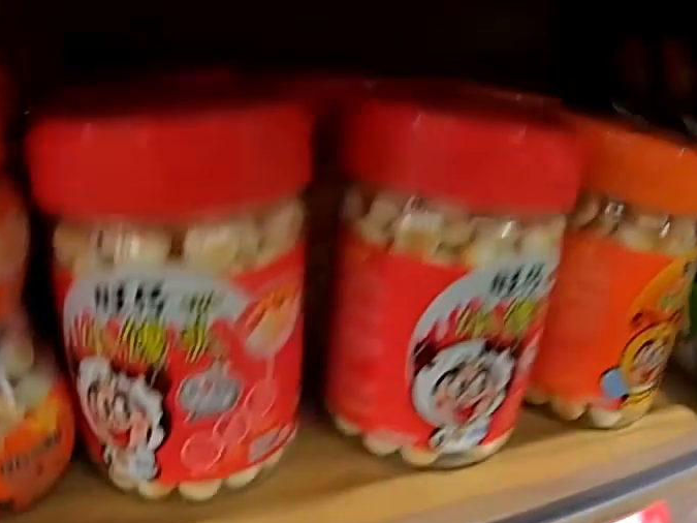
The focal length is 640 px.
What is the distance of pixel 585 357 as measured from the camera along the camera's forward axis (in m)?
0.244

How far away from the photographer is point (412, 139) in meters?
0.195

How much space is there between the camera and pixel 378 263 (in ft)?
0.664

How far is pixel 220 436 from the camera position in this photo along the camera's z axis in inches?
7.19

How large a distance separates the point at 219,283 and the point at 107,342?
0.036 m

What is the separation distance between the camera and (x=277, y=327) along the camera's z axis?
18.5 cm

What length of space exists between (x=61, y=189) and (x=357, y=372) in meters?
0.117

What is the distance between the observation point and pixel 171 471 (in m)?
0.183

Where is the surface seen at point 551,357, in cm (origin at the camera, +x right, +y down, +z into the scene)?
(8.4, 3.6, 25.0)

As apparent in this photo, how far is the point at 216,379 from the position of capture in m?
0.174

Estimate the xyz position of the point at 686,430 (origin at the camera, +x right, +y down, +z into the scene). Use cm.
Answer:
(16.3, 7.0, 26.3)

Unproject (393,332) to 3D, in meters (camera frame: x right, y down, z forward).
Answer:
(0.015, 0.023, 0.204)

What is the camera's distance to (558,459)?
23.5cm

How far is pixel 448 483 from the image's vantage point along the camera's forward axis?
0.706 ft
